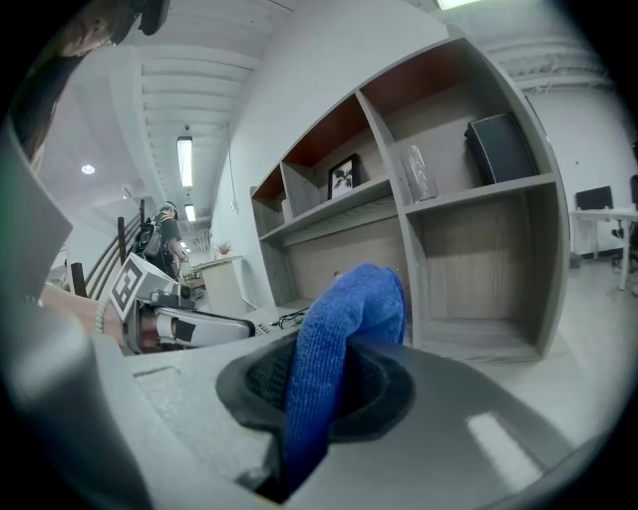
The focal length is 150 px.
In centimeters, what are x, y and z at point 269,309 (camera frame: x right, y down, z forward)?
(-24.3, 26.7, 68.5)

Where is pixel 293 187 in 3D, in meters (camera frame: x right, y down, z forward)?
(-0.085, -0.218, 0.463)

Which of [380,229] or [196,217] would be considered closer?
[380,229]

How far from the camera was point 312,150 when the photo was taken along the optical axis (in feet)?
1.39

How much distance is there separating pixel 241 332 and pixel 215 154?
3115 millimetres

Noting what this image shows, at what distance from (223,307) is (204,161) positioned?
260.3cm

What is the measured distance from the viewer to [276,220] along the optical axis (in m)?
0.76

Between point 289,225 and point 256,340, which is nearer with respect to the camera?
point 256,340

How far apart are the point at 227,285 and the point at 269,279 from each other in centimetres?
78.0

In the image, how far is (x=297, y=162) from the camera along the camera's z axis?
47.3cm

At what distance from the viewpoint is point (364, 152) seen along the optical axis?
0.37 meters

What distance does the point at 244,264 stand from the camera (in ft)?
5.46

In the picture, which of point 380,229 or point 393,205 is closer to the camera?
point 393,205

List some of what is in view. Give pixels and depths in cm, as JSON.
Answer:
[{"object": "blue cloth", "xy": [343, 344], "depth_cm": 7.4}]

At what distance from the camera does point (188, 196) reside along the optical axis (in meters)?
2.80

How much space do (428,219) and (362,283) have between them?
322 mm

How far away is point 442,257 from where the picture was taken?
0.29 meters

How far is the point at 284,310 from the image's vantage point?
633 mm
